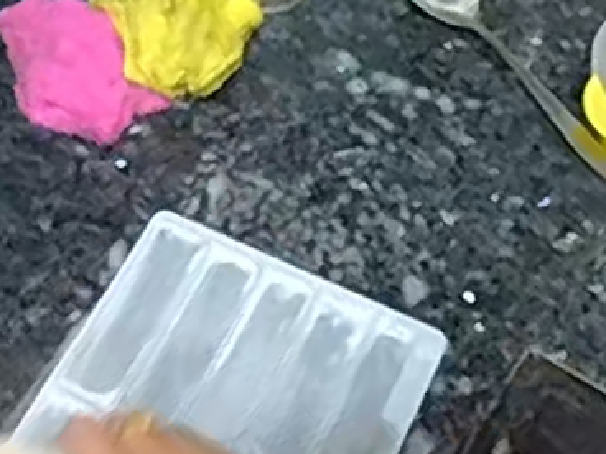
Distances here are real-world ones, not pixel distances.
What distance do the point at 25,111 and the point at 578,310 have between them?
13.23 inches

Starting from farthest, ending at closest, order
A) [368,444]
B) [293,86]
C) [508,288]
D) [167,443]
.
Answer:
[293,86], [508,288], [368,444], [167,443]

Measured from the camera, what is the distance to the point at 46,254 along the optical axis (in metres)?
0.57

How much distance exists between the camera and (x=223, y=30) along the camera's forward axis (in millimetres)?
629

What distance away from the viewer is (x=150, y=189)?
600mm

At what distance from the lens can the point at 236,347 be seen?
0.53 metres

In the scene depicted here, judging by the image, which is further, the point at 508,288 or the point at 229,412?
the point at 508,288

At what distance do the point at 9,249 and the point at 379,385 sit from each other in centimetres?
21.7

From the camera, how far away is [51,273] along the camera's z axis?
56.8cm

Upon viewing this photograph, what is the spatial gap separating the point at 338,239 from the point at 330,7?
0.607 feet

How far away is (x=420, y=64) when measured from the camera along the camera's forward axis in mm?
667

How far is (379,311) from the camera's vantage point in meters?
0.54

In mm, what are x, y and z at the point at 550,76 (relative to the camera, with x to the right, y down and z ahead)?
(157, -95, 667)

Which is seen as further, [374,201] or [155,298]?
[374,201]

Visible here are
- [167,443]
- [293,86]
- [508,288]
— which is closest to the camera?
[167,443]

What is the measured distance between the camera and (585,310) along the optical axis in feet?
1.88

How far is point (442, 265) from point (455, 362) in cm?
6.0

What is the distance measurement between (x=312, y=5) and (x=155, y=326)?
268mm

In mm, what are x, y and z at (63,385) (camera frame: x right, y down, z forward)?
(-117, 77, 513)

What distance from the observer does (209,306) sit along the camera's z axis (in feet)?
1.78

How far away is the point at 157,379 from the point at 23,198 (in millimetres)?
147

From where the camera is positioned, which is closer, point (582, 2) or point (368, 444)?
point (368, 444)

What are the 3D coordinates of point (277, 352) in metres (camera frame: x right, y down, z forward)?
(-0.013, 0.063, 0.529)
